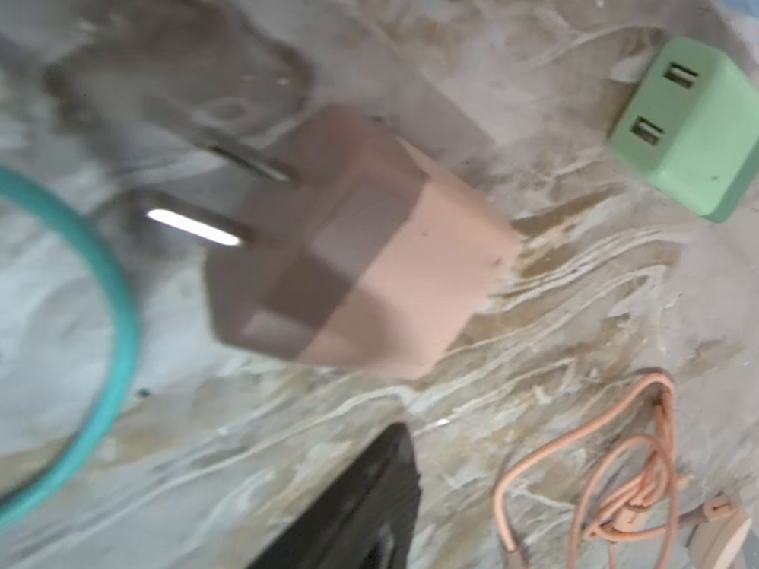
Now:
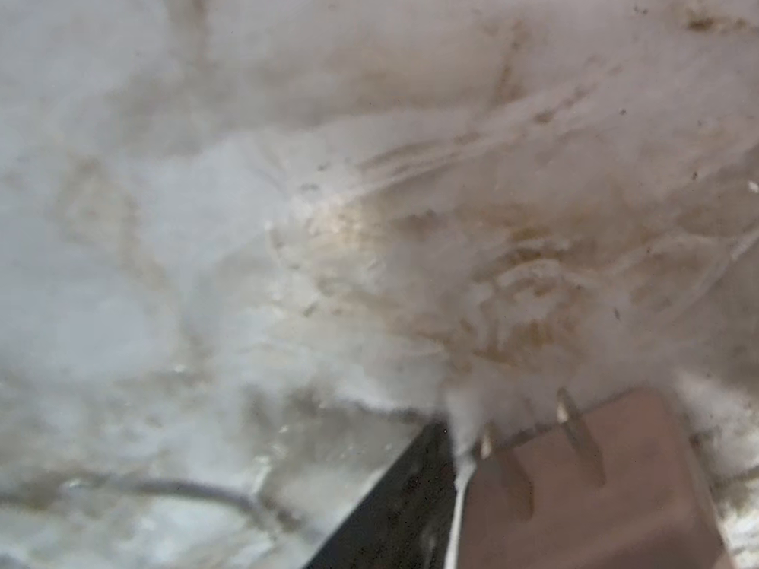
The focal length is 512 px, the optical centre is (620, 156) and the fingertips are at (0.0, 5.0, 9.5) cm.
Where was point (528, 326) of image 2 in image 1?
[429, 22]
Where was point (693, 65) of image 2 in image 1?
out of view
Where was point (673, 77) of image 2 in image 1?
out of view
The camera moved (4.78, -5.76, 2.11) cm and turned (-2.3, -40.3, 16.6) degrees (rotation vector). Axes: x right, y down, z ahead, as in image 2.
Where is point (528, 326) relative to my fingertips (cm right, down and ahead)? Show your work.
Match in image 1: (429, 22)
Lens distortion: small
Corrected for the turn = (429, 22) rotated by (2.3, 40.3, -16.6) degrees = (765, 10)
Disparity in y = 10 - 326 = -316 px
Pixels from centre = 10 - 156 = -146 px
Depth = (focal length * move down - pixels from centre * move ahead) / disparity = (512 * (-5.76) - (-146) * 2.11) / (-316) = (-2949.12 - (-308.06)) / (-316) = -2641.06 / (-316) = 8.4 cm
Right of the camera ≈ -1.5 cm
Down from the camera ≈ 2.6 cm
From the fingertips = (right, down, depth) - fingertips = (-1.5, 2.6, 8.4) - (0.0, 5.0, 9.5) = (-1.5, -2.4, -1.1) cm
Would closing now pinch that exact spot? no
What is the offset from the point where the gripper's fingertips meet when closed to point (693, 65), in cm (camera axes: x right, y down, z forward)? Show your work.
Match in image 1: out of view, so can't triangulate
Estimated depth ≈ 7.9 cm
Right of the camera = (x - centre x) * depth / focal length = (693 - 620) * 7.9 / 512 = 1.1 cm
Down from the camera = (y - centre y) * depth / focal length = (65 - 156) * 7.9 / 512 = -1.4 cm
From the fingertips = (right, down, depth) - fingertips = (1.1, -1.4, 7.9) - (0.0, 5.0, 9.5) = (1.1, -6.4, -1.6) cm
Would closing now pinch that exact spot? no
